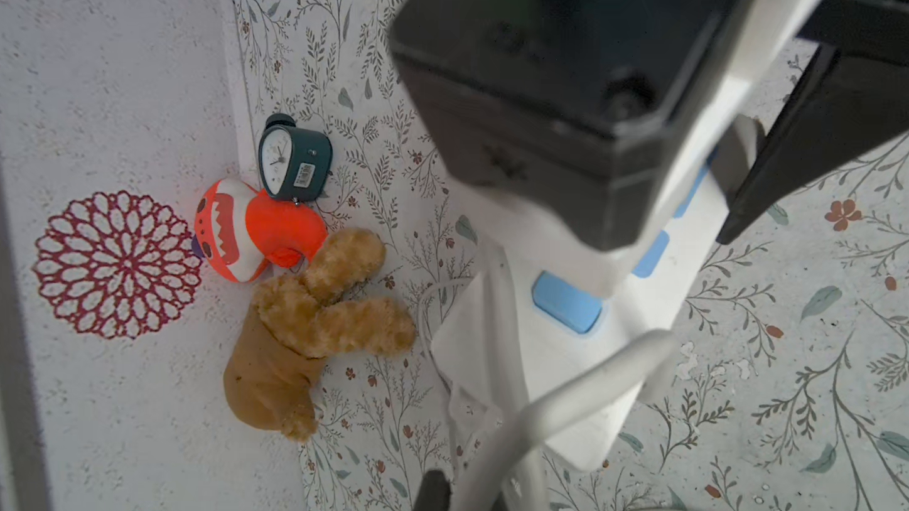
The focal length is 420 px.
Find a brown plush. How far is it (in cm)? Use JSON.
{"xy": [301, 326], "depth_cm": 47.5}
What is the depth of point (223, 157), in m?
0.61
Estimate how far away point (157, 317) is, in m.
0.53
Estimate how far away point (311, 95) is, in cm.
55.8
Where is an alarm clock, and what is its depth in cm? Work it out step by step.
Location: (292, 151)
Opposite edges: (279, 199), (303, 128)
Size in pixels = sqrt((303 - 279)^2 + (199 - 128)^2) = 75 px
Actual size: about 8.7 cm
Distance from the camera = focal length * actual size / size in pixels = 420 * 8.7 / 75 = 48.7 cm
